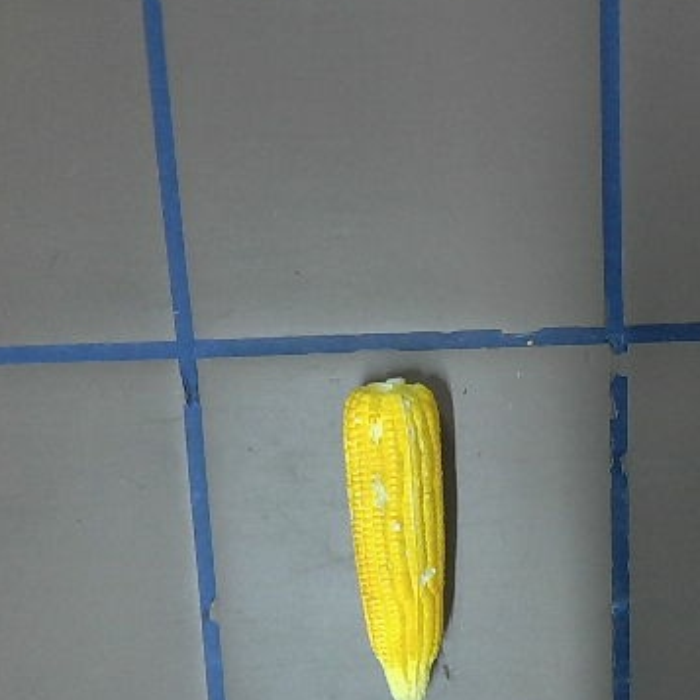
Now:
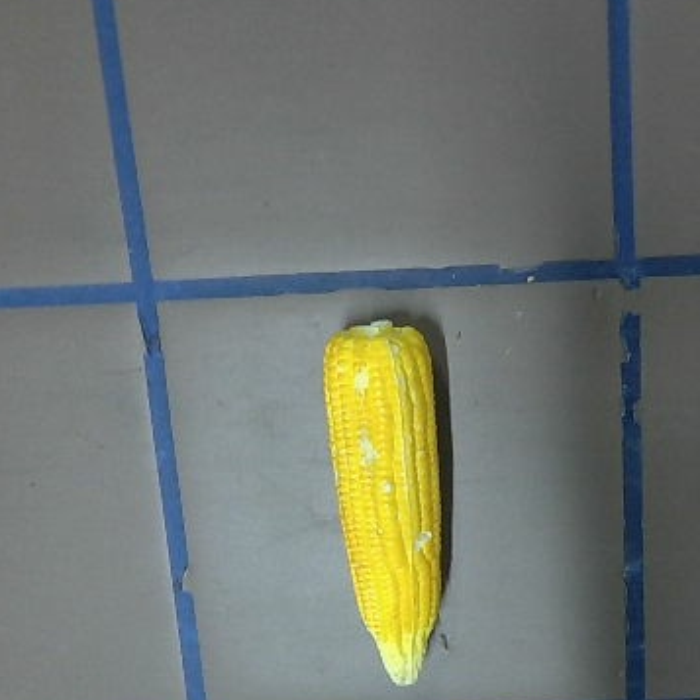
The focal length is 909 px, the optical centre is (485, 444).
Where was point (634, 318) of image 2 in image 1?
[622, 379]
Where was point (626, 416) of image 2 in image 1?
[614, 467]
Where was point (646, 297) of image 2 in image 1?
[632, 360]
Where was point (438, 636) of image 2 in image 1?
[440, 666]
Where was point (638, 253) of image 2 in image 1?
[626, 322]
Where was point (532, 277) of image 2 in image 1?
[531, 341]
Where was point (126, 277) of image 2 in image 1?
[171, 336]
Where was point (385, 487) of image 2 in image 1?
[395, 526]
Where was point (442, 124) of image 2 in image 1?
[453, 207]
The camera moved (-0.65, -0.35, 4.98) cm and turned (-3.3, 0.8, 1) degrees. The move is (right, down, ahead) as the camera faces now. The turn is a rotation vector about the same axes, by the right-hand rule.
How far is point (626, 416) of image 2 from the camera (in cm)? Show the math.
Match in image 1: (614, 467)
Lens distortion: small
Corrected for the turn = (614, 467) rotated by (3.3, -0.8, -1) degrees = (601, 412)
Shift in x = 601 − 626 = -25 px
Pixels from centre = 601 − 485 = 116 px
Depth = (focal length × move right − pixels from centre × move ahead) ÷ shift = (909 × (-0.65) − 116 × 4.98) ÷ (-25) = (-590.85 − 577.68) ÷ (-25) = -1168.53 ÷ (-25) = 46.7 cm
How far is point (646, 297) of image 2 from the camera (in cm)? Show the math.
Match in image 1: (632, 360)
Lens distortion: small
Corrected for the turn = (632, 360) rotated by (3.3, -0.8, -1) degrees = (618, 305)
Shift in x = 618 − 646 = -28 px
Pixels from centre = 618 − 485 = 133 px
Depth = (focal length × move right − pixels from centre × move ahead) ÷ shift = (909 × (-0.65) − 133 × 4.98) ÷ (-28) = (-590.85 − 662.34) ÷ (-28) = -1253.19 ÷ (-28) = 44.8 cm
